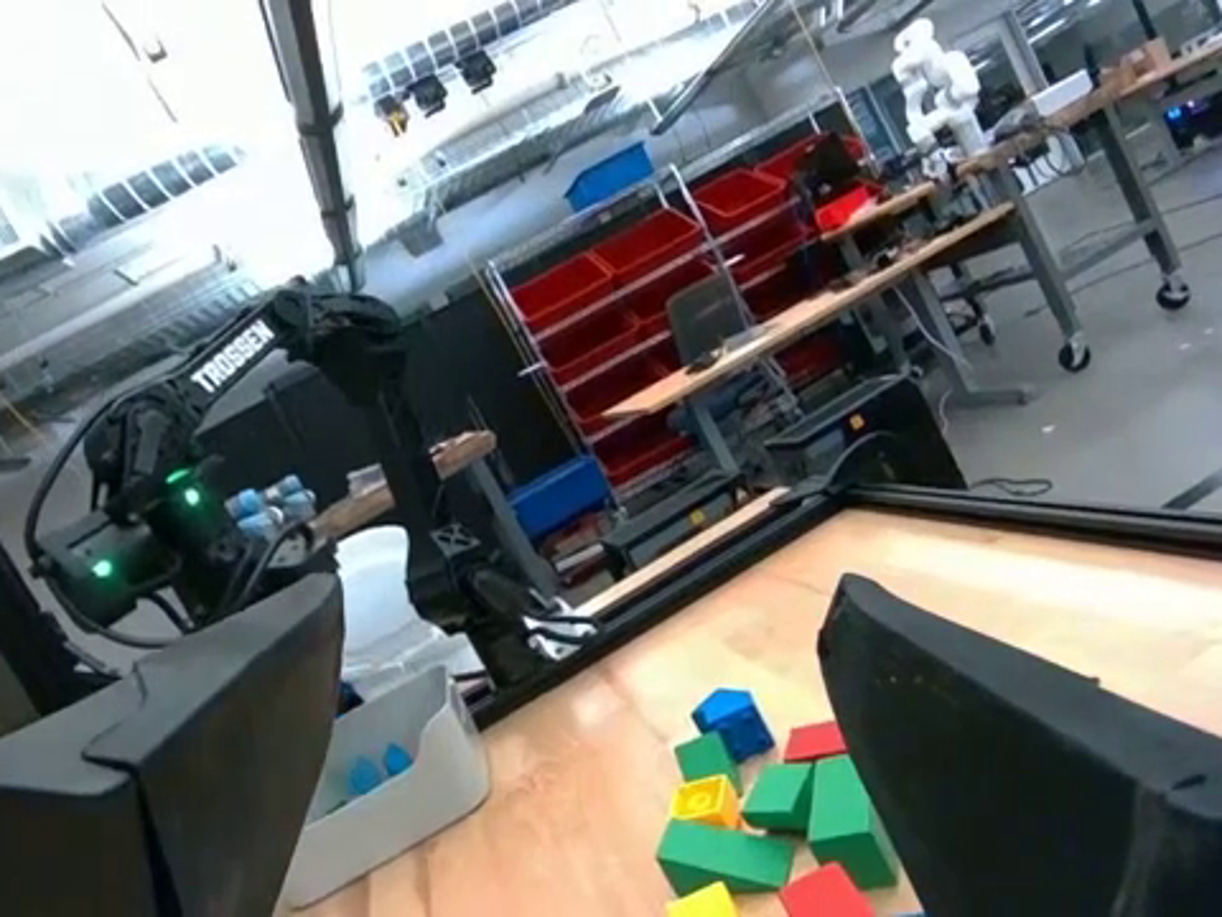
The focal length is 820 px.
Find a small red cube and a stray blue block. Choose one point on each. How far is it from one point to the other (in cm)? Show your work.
Small red cube: pixel (818, 739), depth ≈ 45.6 cm
Stray blue block: pixel (726, 714), depth ≈ 50.4 cm
Difference across the image ≈ 3.9 cm
Depth difference = 50.4 - 45.6 = 4.8 cm
Straight-line distance = √(difference across the image² + depth difference²) = √(3.9² + 4.8²) = 6.2 cm
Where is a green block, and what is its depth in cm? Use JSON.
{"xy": [709, 854], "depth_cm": 41.9}
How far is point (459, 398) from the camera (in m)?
4.722
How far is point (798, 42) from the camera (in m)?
5.227
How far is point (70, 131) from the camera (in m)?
3.542
